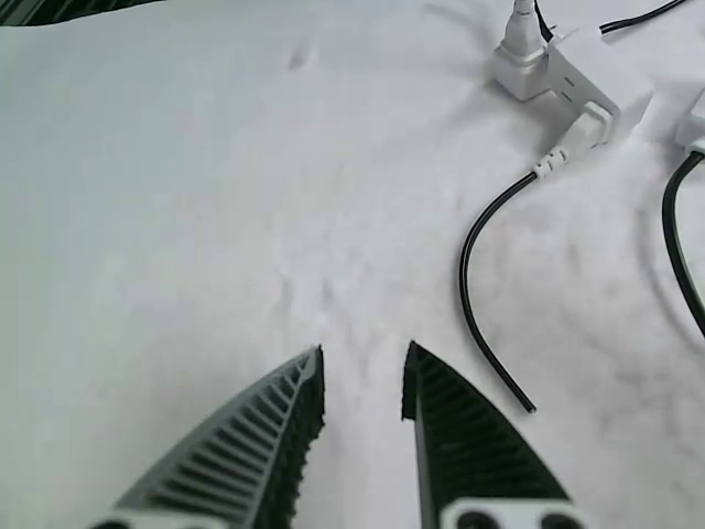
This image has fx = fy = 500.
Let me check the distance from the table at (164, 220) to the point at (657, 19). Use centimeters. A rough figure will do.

Somewhere around 30 cm.

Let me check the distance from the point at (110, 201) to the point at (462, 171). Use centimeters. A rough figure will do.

Somewhere around 21 cm.

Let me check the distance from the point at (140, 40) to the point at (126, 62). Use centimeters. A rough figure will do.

Somewhere around 3 cm.

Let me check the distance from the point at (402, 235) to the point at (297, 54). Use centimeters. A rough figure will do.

Somewhere around 18 cm.

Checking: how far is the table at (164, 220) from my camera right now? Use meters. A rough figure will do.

I'd say 0.29 m.

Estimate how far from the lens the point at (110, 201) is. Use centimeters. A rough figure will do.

Roughly 31 cm.

